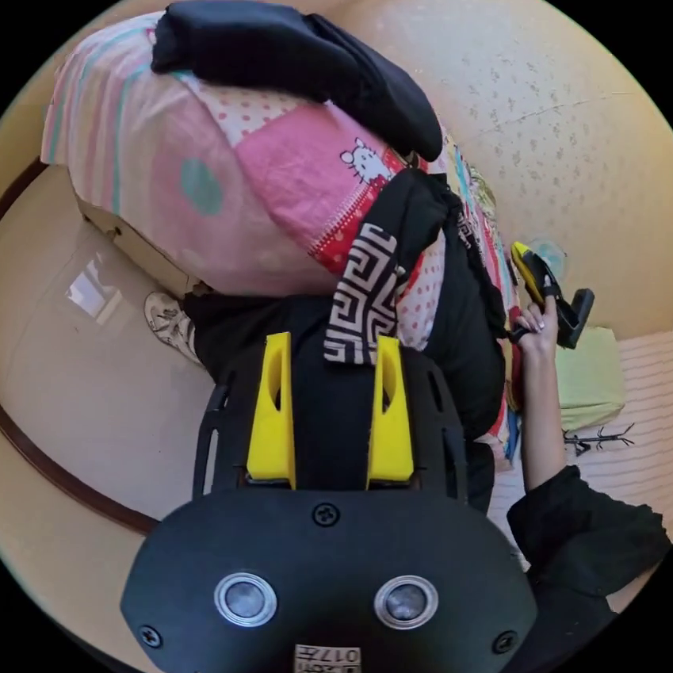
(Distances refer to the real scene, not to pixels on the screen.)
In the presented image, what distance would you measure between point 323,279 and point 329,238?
62 millimetres

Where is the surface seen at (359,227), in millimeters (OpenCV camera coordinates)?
(25, -117, 225)

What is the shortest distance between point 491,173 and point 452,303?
1.914m

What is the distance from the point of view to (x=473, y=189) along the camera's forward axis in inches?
46.08

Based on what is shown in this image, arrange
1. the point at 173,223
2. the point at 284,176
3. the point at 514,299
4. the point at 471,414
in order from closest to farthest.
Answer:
1. the point at 284,176
2. the point at 173,223
3. the point at 471,414
4. the point at 514,299

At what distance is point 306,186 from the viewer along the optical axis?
0.204 meters

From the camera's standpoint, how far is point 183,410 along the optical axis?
0.648 m

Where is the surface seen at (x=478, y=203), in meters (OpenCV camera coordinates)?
(0.945, -0.892, 1.165)

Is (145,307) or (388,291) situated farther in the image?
(145,307)

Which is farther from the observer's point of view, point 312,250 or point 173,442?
point 173,442

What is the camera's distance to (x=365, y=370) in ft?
0.795

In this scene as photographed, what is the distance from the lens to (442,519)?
0.141ft

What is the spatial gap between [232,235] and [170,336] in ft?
1.821

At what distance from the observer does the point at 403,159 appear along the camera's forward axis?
38.4 cm

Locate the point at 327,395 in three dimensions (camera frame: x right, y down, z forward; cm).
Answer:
(-0.9, 6.1, 23.0)

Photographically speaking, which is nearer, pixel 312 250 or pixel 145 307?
pixel 312 250

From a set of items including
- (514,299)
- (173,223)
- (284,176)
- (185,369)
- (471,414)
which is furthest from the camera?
(514,299)

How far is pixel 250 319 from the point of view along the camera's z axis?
303 mm

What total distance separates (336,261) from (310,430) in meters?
0.187

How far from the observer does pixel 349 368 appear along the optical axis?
0.240 m

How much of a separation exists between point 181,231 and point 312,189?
239 mm

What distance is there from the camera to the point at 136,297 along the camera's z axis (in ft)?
1.889

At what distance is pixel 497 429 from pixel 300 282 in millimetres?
820
